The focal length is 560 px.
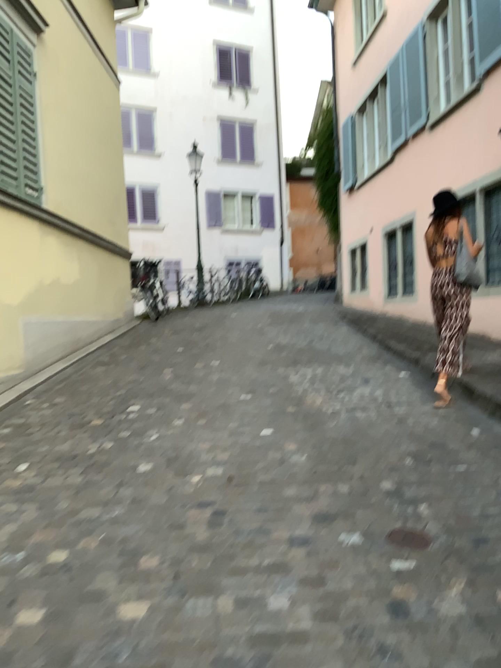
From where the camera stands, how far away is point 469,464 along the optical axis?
3158 mm

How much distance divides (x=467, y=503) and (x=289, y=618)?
1213 mm

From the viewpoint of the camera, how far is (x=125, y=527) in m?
2.56

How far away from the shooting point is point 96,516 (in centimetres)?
267

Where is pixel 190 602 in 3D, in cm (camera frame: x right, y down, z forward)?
(-21, 100, 202)

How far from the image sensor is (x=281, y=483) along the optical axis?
9.84 feet

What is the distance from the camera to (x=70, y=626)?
190 cm

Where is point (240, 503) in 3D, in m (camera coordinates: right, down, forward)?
(-0.05, 0.88, 2.77)

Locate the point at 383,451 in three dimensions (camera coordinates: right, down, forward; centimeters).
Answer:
(82, 76, 341)

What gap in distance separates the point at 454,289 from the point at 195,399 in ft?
7.50

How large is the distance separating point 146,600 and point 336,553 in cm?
80

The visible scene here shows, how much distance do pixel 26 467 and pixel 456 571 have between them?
240 cm

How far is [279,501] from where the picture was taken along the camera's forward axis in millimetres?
2793

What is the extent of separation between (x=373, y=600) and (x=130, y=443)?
6.68ft

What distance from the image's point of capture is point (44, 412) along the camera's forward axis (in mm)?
4367

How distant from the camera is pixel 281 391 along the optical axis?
4.84 m

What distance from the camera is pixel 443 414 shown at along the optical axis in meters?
4.02
